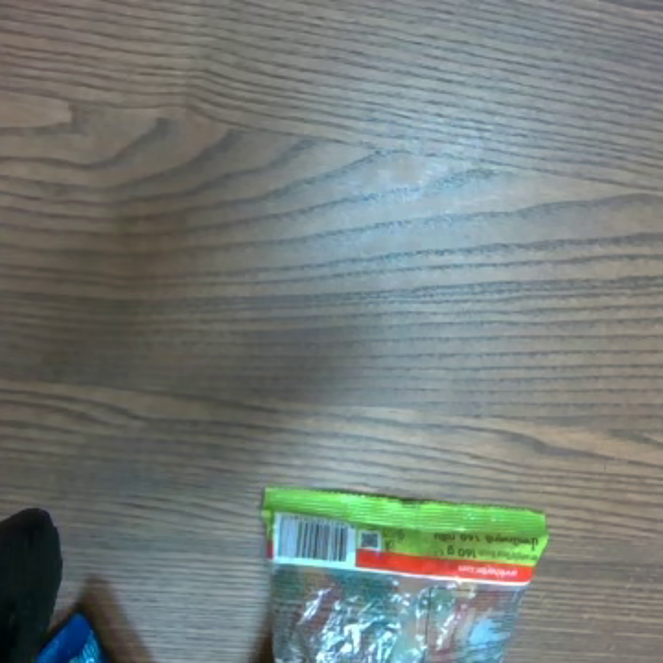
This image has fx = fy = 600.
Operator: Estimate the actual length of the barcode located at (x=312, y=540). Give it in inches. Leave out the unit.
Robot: 1.5
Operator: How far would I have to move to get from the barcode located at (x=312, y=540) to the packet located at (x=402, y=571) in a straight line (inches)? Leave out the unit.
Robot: 2.0
